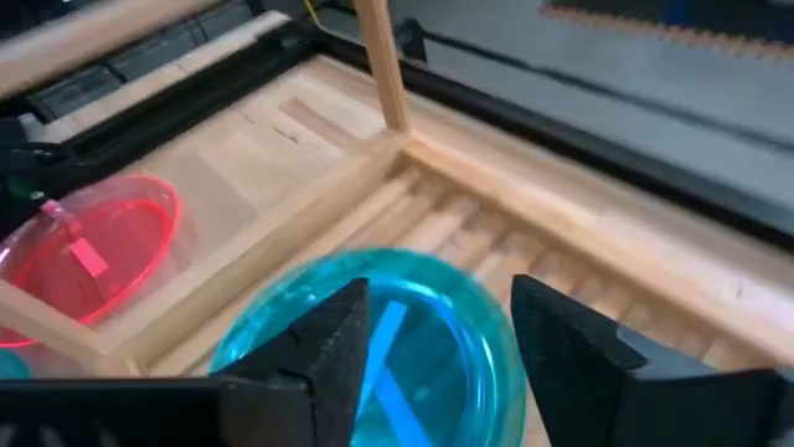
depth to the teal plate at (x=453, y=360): 8.3 in.
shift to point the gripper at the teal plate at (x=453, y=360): 0.6 in right; 3.4 in down.
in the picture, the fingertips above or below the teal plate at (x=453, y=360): Above.
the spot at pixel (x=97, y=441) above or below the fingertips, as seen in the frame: Below.
